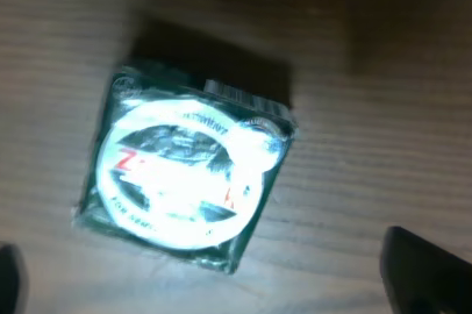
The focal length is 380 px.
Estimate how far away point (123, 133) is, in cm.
12.1
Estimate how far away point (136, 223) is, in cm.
12.9
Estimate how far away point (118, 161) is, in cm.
12.4
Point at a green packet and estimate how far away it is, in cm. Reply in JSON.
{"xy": [194, 137], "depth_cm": 11.8}
